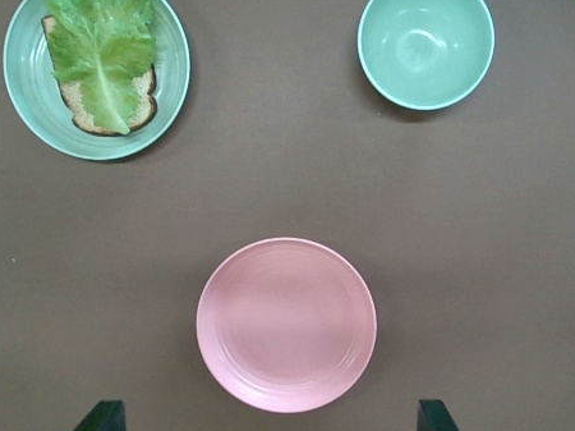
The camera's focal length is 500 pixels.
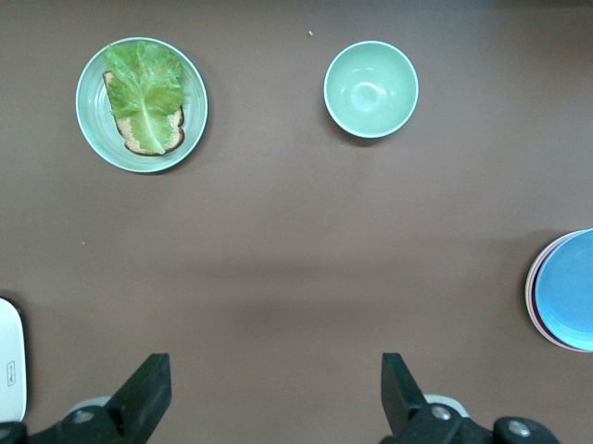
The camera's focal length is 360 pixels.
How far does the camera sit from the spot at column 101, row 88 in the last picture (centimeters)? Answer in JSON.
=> {"estimate_cm": 54.8}
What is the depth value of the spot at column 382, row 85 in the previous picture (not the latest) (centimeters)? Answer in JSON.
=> {"estimate_cm": 52.1}
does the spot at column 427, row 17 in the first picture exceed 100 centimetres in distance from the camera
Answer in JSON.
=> {"estimate": false}
